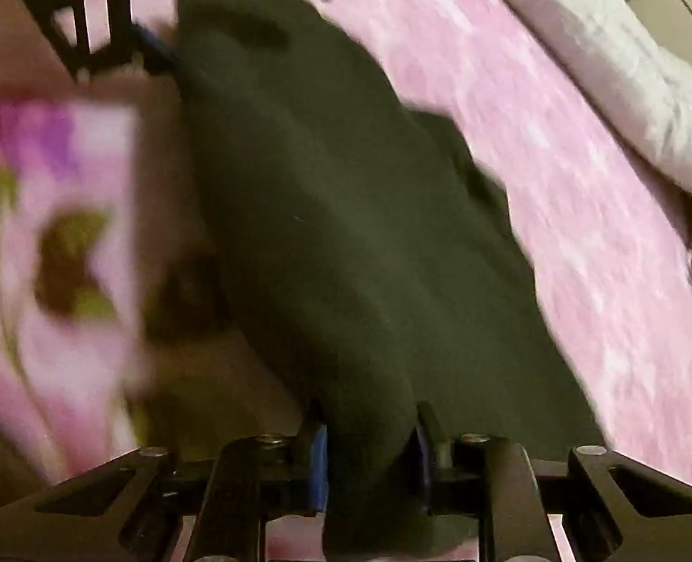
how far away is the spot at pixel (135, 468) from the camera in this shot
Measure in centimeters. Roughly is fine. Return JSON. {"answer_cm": 8}
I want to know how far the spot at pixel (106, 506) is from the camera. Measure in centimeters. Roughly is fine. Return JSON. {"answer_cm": 7}
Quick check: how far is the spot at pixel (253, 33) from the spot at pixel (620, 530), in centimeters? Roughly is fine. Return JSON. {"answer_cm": 23}
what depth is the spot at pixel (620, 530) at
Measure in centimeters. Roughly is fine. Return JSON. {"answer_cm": 6}
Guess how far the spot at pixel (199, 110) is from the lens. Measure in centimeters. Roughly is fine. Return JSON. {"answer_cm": 18}
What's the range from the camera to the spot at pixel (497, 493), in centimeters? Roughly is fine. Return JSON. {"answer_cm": 8}
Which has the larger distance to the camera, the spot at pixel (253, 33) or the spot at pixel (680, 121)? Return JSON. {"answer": "spot at pixel (680, 121)"}
